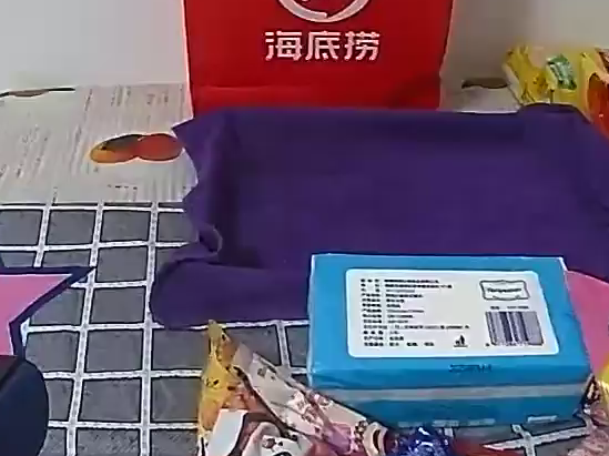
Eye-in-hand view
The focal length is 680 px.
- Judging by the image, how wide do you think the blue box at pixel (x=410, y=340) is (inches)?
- About 3.7 in, judging by the image.
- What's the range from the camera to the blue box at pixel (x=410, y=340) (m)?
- 0.344 m or so.
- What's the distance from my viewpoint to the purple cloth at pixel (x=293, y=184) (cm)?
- That's 53.9 cm.
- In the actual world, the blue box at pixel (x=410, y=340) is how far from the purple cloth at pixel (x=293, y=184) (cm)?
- I'd say 22.1 cm.
